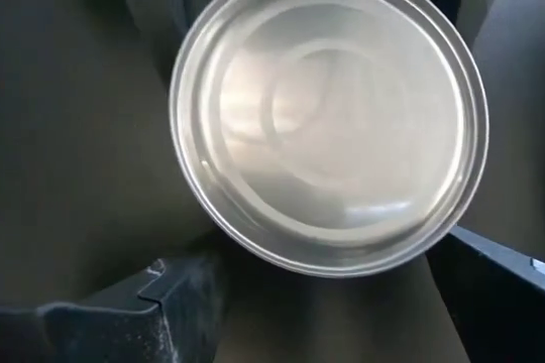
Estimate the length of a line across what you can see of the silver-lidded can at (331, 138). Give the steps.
Real span: about 8.5 cm
Edge pixels: (174, 138), (486, 138)
Span in pixels = 486 - 174 = 312 px
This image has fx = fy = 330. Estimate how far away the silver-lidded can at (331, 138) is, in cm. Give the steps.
Distance from the camera = focal length * real span / span in pixels = 330 * 8.5 / 312 = 9.0 cm
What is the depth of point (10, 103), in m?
0.101
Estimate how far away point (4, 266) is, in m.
0.094
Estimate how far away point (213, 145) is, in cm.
8.7
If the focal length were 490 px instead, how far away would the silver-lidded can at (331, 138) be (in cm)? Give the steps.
Distance from the camera = focal length * real span / span in pixels = 490 * 8.5 / 312 = 13.3 cm
